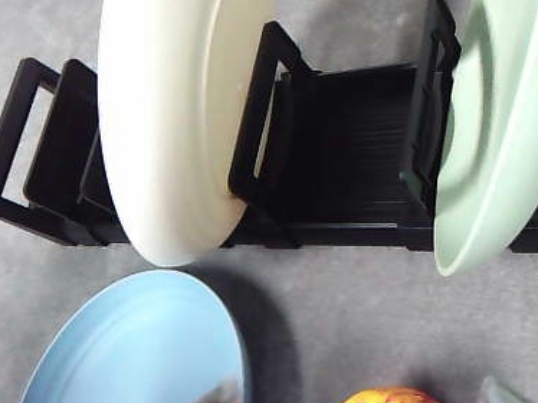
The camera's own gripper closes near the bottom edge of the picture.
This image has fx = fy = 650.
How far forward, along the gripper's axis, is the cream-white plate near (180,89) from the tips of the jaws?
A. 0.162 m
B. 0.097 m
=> A. 0.162 m
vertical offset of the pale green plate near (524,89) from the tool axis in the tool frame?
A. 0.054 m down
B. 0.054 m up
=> B. 0.054 m up
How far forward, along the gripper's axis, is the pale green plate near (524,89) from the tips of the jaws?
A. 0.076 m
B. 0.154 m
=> A. 0.076 m
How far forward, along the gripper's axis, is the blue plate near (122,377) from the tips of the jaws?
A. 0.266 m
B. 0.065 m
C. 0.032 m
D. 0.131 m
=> A. 0.266 m
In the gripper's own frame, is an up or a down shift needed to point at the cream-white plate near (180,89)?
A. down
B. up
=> B. up
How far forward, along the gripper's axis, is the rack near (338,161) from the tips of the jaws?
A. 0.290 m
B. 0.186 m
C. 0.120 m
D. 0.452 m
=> A. 0.290 m
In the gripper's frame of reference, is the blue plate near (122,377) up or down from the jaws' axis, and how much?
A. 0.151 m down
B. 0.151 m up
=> A. 0.151 m down
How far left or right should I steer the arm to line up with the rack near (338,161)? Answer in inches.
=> 0.6 in to the left.
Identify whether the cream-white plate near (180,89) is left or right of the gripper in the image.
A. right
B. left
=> B. left
